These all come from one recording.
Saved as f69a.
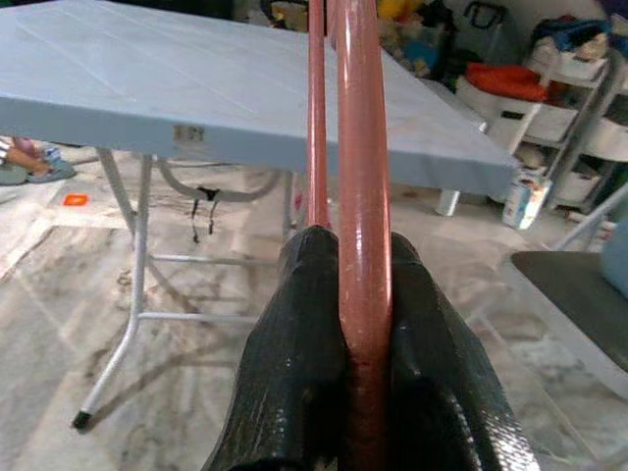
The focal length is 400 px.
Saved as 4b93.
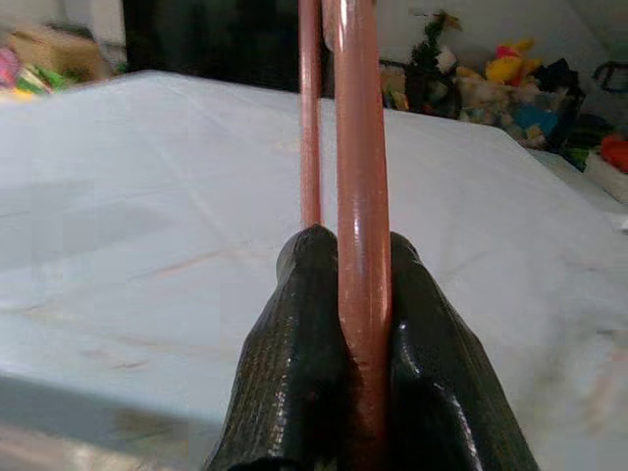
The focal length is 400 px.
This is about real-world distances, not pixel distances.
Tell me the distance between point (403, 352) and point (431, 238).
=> Looks like 13 inches.
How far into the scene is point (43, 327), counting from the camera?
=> The depth is 8 inches.
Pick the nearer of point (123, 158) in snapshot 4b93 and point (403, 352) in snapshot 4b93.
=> Pretty sure it's point (403, 352) in snapshot 4b93.
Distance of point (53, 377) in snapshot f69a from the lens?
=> About 37 inches from the camera.
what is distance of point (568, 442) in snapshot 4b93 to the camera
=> Somewhere near 8 inches.
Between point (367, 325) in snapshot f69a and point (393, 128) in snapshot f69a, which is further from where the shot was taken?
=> Probably point (393, 128) in snapshot f69a.
